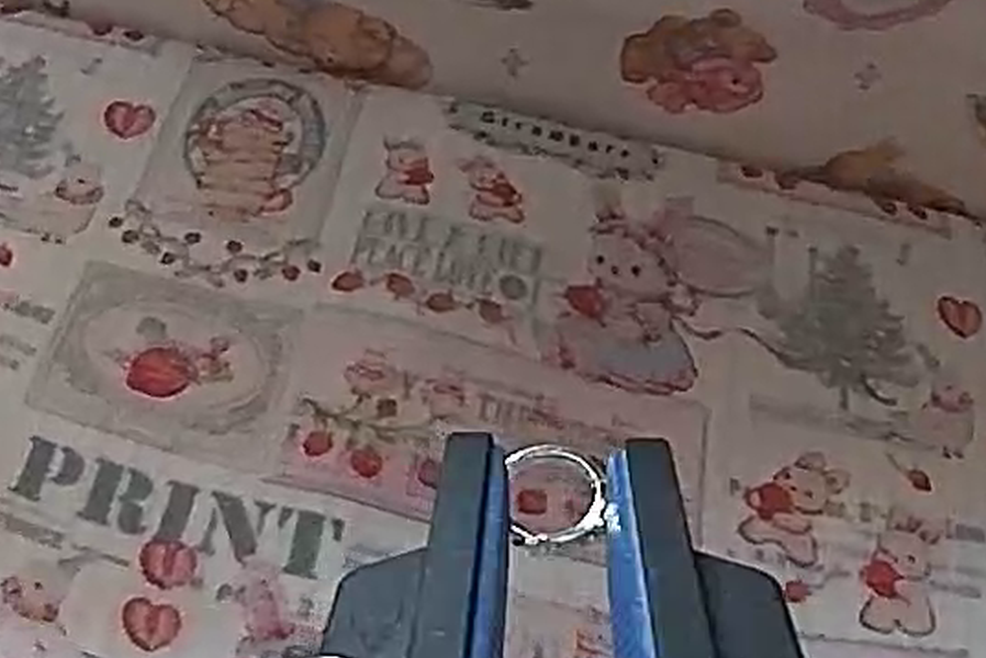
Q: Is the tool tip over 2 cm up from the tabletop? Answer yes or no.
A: Yes.
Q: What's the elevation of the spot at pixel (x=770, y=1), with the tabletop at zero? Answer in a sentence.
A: It's 4 cm up.
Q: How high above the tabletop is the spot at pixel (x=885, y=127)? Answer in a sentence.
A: Its height is 2 cm.
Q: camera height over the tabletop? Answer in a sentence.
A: The camera is at 17 cm.
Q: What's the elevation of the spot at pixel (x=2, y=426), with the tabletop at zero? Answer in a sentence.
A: Its height is 0 cm.
